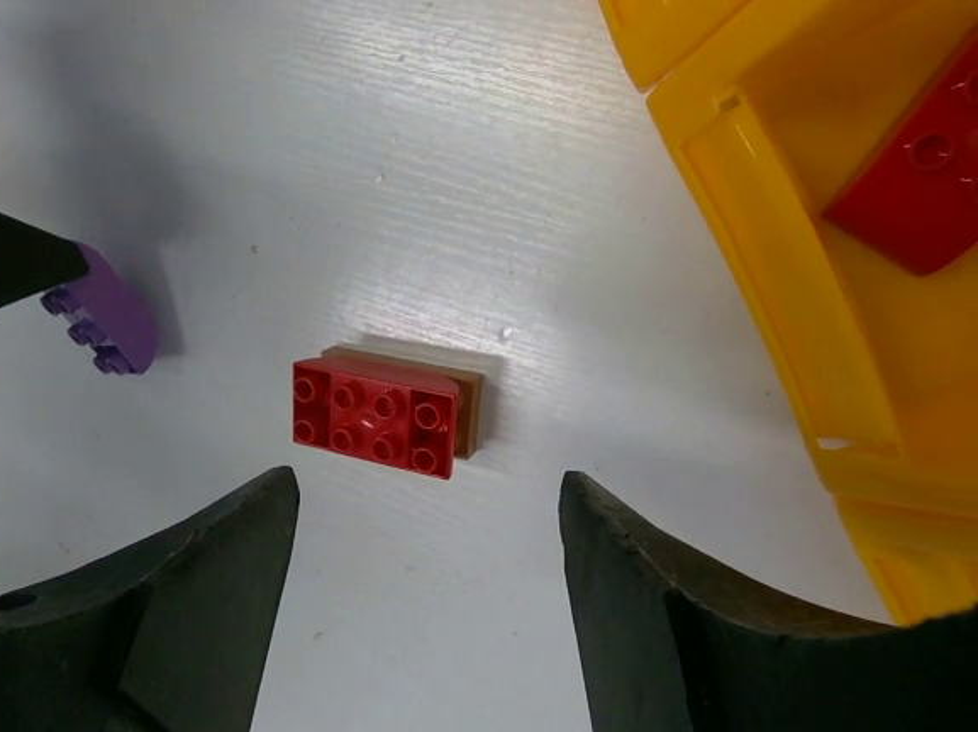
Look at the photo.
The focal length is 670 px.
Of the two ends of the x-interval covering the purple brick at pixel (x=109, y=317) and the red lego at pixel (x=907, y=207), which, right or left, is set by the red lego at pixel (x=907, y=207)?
Right.

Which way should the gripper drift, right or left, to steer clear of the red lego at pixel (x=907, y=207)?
Left.

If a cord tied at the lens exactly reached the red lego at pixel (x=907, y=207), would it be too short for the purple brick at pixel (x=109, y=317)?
Yes.

